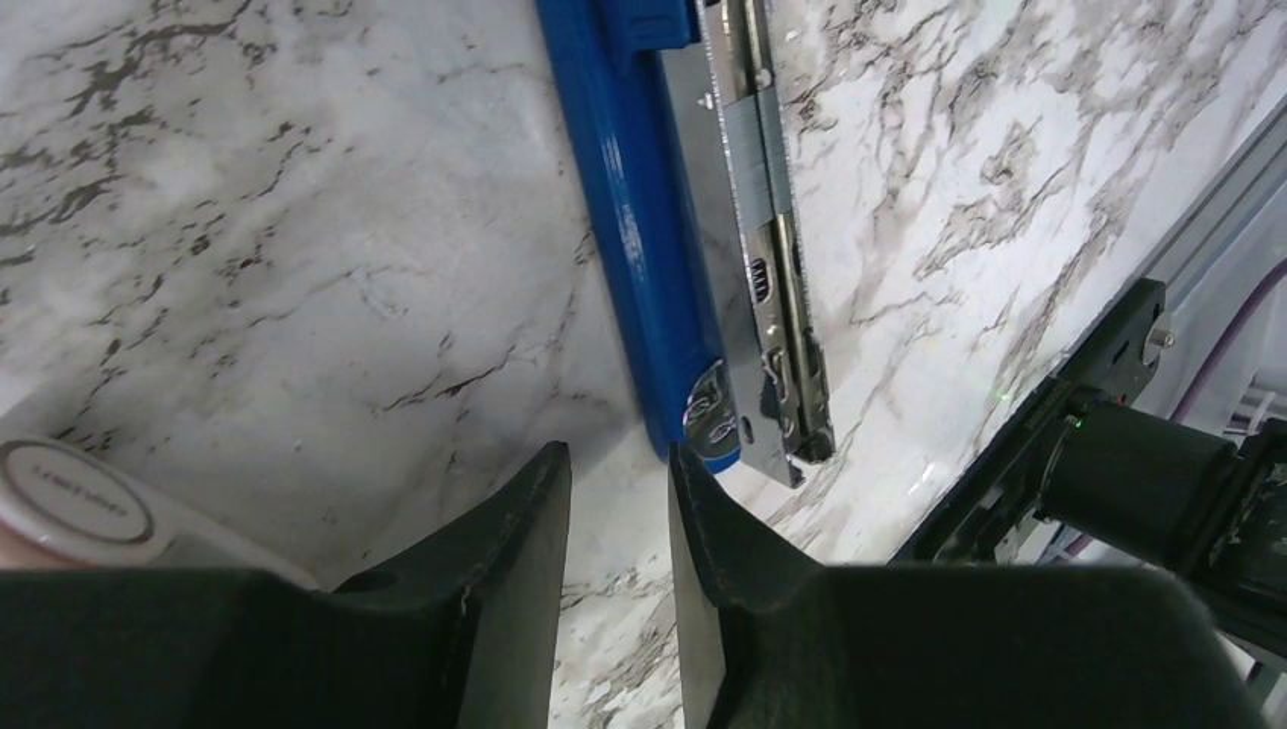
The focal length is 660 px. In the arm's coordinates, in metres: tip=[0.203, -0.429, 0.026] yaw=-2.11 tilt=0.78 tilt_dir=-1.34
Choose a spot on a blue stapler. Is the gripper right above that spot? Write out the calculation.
Blue stapler: pixel (663, 61)
Going straight down, the gripper lands at: (593, 439)
Error right in the picture ≈ 0.007 m
Error up in the picture ≈ 0.082 m
Picture right, in the arm's axes = (cos(yaw), sin(yaw)) = (cos(-2.11), sin(-2.11)) = (-0.513, -0.858)
Picture up, in the arm's axes = (-sin(yaw), cos(yaw)) = (0.858, -0.513)
Move = error right × picture right + error up × picture up = 0.007 × (-0.513, -0.858) + 0.082 × (0.858, -0.513) = (0.067, -0.048) m
New position = tip + move = (0.203, -0.429) + (0.067, -0.048) = (0.270, -0.477) m
Distance to move = √(0.067² + (-0.048)²) = 0.082 m
Lined up (within 0.02 m)? 0.082 ≥ 0.02, so no
